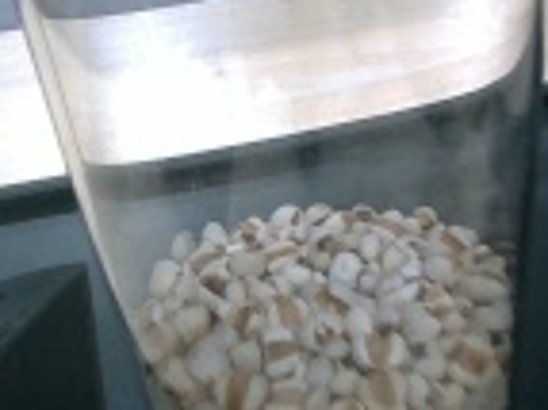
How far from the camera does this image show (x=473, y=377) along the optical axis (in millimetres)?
126

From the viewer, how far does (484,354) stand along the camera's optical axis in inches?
4.94

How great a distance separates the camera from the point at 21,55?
16.95 inches

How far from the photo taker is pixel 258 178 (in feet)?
0.346

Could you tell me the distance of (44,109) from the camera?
38.0 centimetres

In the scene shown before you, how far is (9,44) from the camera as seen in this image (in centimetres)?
44.4

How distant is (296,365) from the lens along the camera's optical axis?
118 mm

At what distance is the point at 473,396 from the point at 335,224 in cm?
4.0

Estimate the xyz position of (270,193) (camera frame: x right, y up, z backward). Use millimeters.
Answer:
(0, 1, -107)

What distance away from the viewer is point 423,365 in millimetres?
120

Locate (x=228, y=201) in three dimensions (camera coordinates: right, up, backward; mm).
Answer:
(-5, 0, -108)

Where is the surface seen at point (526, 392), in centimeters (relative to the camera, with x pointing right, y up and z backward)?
(6.5, -4.8, -20.5)

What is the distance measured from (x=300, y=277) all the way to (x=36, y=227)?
20.0 cm

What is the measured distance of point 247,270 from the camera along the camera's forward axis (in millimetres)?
112
